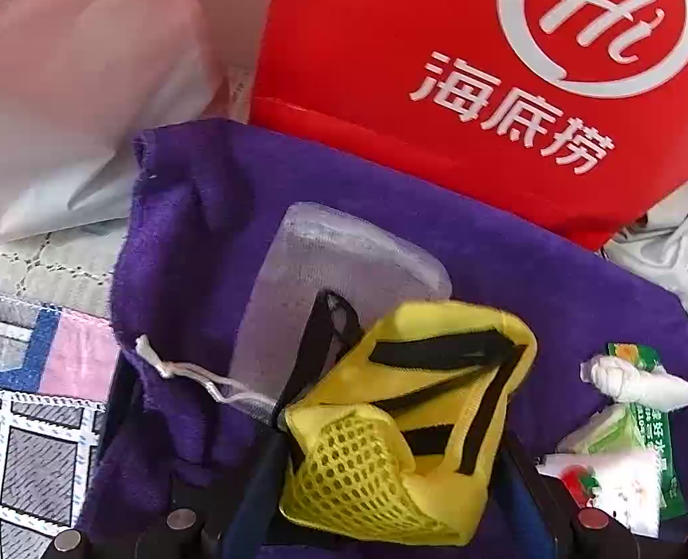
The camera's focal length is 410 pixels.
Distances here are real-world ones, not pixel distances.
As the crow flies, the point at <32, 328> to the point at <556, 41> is 23.9 cm.
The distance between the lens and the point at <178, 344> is 13.6 cm.
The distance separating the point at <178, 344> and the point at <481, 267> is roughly 15.6 cm.
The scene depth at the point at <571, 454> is 16.4 cm.
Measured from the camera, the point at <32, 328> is 14.1 cm away.
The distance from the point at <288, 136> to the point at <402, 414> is 13.7 cm.
